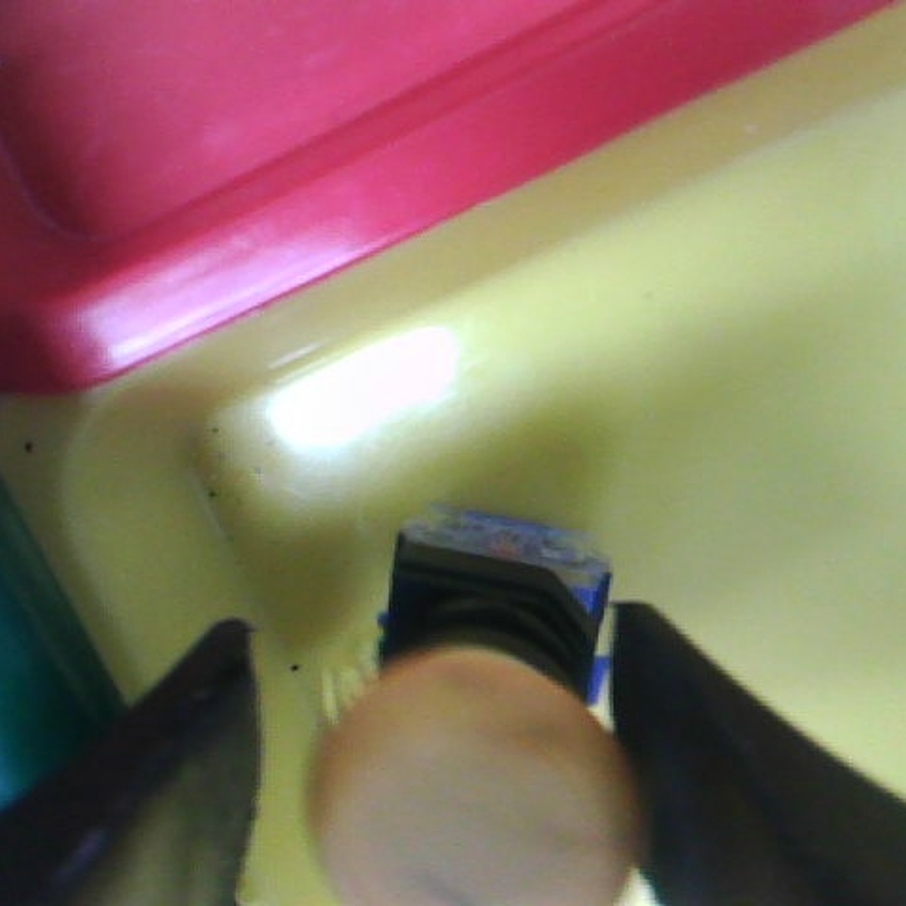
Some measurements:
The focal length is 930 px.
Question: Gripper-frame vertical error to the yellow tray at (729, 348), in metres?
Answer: Up: 0.026 m.

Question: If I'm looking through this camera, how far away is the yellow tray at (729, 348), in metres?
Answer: About 0.169 m.

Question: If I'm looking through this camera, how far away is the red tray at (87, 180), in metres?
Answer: About 0.170 m.

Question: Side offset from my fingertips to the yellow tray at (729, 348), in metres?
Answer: Right: 0.052 m.

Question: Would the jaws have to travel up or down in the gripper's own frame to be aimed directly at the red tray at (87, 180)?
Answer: Up.

